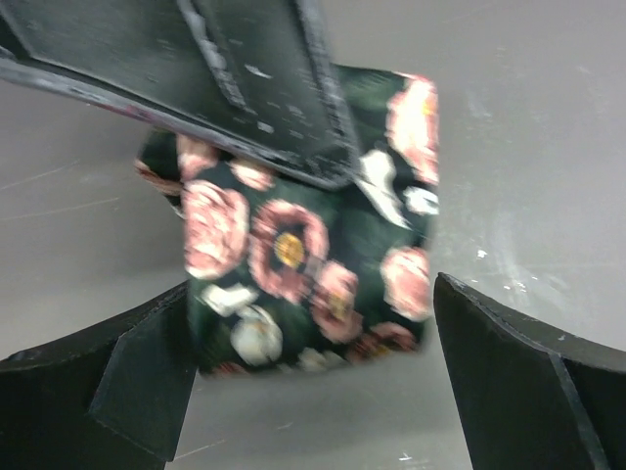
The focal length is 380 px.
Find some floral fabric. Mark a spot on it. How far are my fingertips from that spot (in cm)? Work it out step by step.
Where the fingertips would meet: pixel (320, 285), depth ~ 14.9 cm
Floral fabric: pixel (309, 276), depth ~ 9.4 cm
Forward = object depth - fingertip depth = 9.4 - 14.9 = -5.5 cm
Right of the fingertips ~ -0.3 cm
Down from the fingertips ~ -0.9 cm
Straight-line distance = sqrt(forward**2 + right**2 + down**2) = sqrt((-5.5)**2 + (-0.3)**2 + (-0.9)**2) = 5.6 cm
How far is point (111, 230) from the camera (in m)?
0.180
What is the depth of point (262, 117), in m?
0.088
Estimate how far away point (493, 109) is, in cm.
16.9
